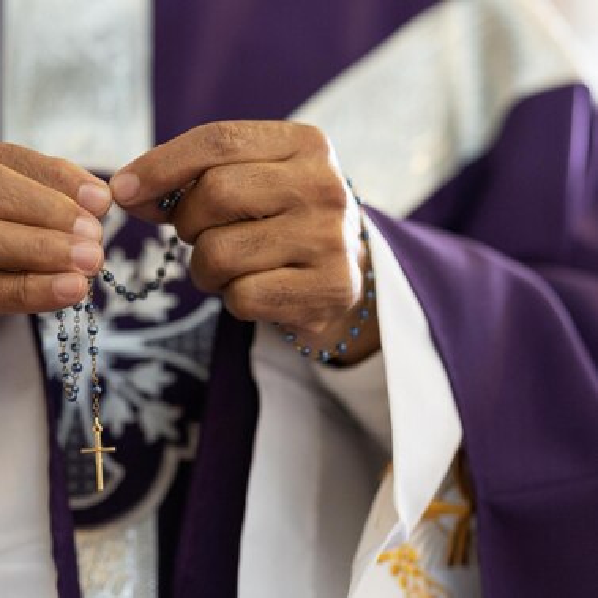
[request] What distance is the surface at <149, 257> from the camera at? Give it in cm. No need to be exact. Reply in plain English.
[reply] Along the camera's viewing axis, the surface at <149, 257> is 90 cm out.
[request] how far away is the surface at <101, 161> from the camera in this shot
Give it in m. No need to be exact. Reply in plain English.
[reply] The estimated depth of the surface at <101, 161> from the camera is 0.94 m.
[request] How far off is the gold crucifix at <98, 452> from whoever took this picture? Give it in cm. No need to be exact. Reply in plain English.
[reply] Along the camera's viewing axis, the gold crucifix at <98, 452> is 76 cm out.
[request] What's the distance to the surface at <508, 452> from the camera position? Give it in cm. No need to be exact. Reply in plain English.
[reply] The depth of the surface at <508, 452> is 79 cm.
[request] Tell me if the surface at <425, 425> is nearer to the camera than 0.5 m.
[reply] No
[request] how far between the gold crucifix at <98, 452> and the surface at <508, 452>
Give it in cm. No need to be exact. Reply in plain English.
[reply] The distance separating the gold crucifix at <98, 452> and the surface at <508, 452> is roughly 18 cm.
